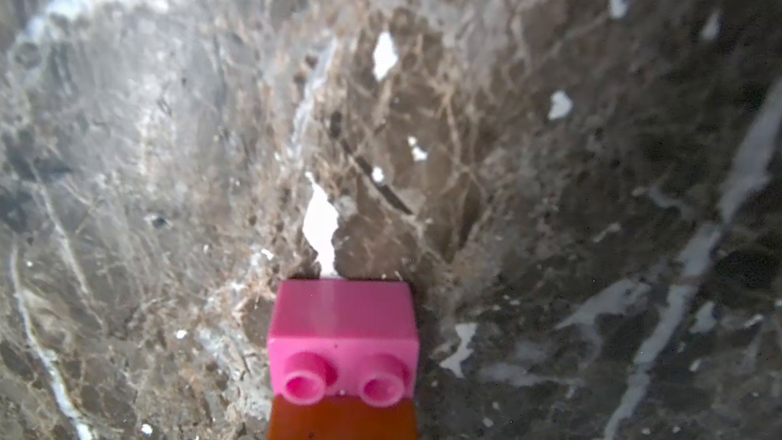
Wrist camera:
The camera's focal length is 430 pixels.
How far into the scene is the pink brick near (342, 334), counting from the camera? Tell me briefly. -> The pink brick near (342, 334) lies at roughly 3.5 inches from the camera.
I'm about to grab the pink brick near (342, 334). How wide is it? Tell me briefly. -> The real-world width of the pink brick near (342, 334) is close to 1.2 inches.
